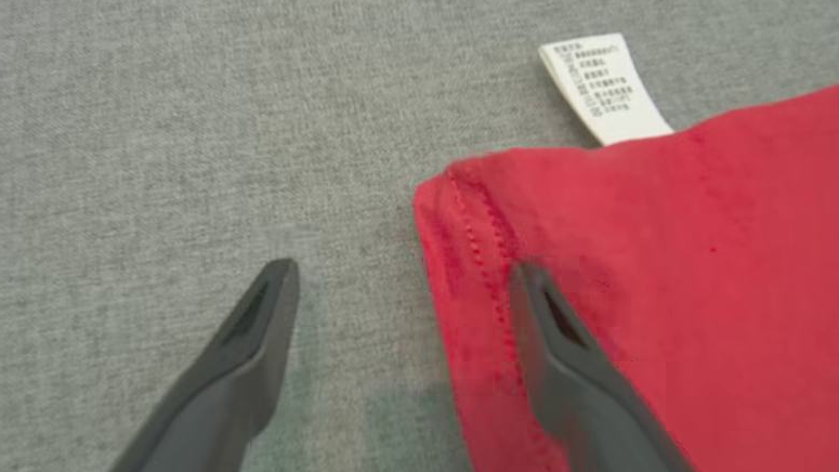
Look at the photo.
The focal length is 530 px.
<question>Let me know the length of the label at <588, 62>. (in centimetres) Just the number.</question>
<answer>3.0</answer>
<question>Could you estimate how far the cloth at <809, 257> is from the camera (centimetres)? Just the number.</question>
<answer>12.1</answer>
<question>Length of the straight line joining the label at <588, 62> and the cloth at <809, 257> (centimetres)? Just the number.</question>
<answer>7.0</answer>
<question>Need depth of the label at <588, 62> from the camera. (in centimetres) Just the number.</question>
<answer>13.4</answer>
